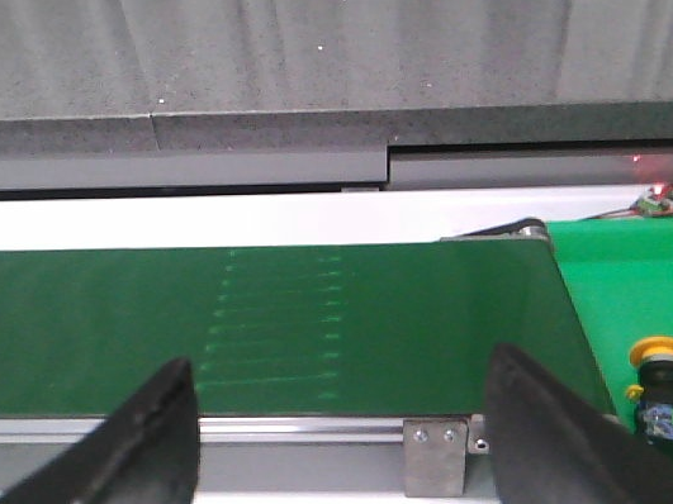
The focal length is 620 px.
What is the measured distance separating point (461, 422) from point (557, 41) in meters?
0.502

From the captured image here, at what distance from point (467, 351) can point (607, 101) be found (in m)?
0.313

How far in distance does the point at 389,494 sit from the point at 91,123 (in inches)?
16.83

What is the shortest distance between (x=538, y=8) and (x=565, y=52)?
0.156m

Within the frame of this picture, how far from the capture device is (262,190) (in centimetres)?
64.6

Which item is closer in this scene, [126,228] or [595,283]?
[595,283]

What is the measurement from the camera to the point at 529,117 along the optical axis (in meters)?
0.560

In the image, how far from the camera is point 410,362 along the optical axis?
1.180ft

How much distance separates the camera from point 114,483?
7.6 centimetres

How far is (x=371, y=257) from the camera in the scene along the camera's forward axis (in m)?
0.434

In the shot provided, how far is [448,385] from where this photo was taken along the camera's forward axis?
1.129 feet

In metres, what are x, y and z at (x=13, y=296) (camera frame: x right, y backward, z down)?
(-0.220, -0.429, 0.030)

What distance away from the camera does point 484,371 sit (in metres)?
0.351

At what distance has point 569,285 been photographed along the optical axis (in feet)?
1.639

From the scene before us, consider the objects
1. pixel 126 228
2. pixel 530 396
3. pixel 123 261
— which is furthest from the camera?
pixel 126 228

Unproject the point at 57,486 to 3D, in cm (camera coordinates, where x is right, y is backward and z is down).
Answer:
(-3.3, -7.5, 2.7)

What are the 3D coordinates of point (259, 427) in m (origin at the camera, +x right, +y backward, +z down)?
(-0.042, -0.345, 0.096)

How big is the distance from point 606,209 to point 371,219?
0.719 feet

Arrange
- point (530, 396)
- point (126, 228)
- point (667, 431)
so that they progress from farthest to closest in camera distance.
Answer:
point (126, 228) > point (667, 431) > point (530, 396)

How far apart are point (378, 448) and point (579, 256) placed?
245mm

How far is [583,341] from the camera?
365mm

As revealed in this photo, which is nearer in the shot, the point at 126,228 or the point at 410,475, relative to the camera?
the point at 410,475
